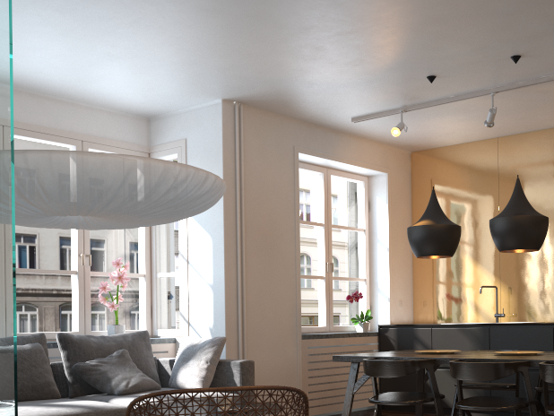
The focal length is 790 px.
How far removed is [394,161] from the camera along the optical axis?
8.62 metres

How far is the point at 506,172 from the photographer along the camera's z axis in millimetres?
8045

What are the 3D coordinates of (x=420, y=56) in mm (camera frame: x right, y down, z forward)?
(1015, -1059, 5710)

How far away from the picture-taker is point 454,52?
563 centimetres

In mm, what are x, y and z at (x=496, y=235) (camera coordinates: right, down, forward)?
(1531, 185, 5478)

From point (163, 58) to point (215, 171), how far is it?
1.25m

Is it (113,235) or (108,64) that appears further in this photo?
(113,235)

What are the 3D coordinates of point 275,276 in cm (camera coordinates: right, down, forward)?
(-1, 61, 704)

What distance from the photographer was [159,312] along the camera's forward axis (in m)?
19.1

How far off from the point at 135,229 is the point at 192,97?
49839mm

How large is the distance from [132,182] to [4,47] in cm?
130

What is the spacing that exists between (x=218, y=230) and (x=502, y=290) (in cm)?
311

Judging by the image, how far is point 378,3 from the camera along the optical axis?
15.7 ft

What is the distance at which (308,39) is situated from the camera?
17.7ft

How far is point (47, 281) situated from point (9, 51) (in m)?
53.3

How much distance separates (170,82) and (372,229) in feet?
10.1

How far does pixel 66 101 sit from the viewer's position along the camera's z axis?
6822 millimetres

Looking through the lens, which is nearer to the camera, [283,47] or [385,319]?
[283,47]

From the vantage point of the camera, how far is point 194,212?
4084 mm

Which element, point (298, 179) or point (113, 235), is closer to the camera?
point (298, 179)

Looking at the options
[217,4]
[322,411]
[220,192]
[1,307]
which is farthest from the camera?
[322,411]

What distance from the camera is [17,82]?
6355 mm

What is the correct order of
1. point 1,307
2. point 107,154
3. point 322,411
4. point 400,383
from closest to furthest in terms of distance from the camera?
point 1,307
point 107,154
point 322,411
point 400,383
